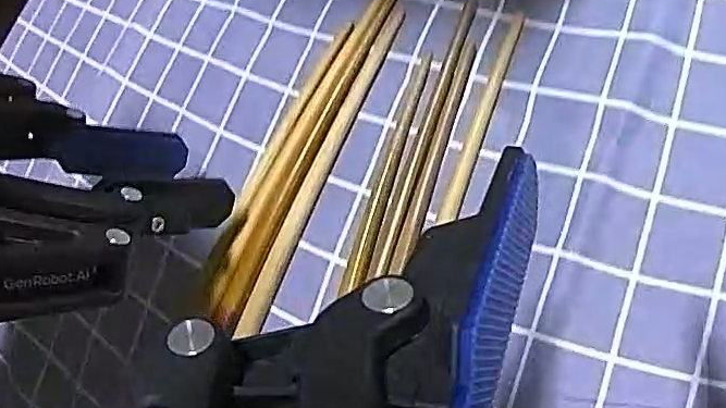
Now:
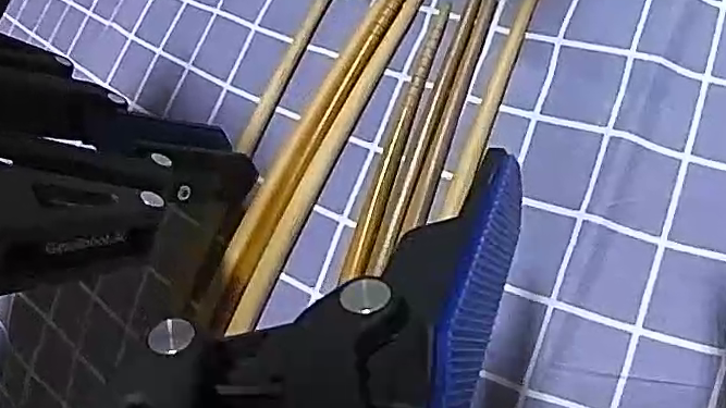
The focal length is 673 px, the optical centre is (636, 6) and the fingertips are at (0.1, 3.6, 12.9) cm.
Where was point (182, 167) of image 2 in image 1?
[153, 198]
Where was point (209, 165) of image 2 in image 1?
[177, 193]
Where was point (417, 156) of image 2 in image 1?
[403, 197]
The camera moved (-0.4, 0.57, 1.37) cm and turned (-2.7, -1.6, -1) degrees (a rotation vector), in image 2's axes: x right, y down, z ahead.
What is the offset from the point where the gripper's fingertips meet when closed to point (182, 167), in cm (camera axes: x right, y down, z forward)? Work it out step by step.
Match in image 1: (153, 198)
Lens distortion: too large to triangulate
Depth ≈ 17.2 cm
Right of the camera ≈ -14.3 cm
Down from the camera ≈ 5.1 cm
Offset = (right, down, depth) - fingertips = (-14.3, 5.1, 17.2) - (0.1, 3.6, 12.9) = (-14.4, 1.5, 4.3) cm
Between the fingers? no
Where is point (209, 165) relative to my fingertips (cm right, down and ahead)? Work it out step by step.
Match in image 1: (177, 193)
Lens distortion: too large to triangulate
Depth ≈ 18.5 cm
Right of the camera ≈ -14.1 cm
Down from the camera ≈ 5.3 cm
Offset = (right, down, depth) - fingertips = (-14.1, 5.3, 18.5) - (0.1, 3.6, 12.9) = (-14.2, 1.7, 5.6) cm
Between the fingers? no
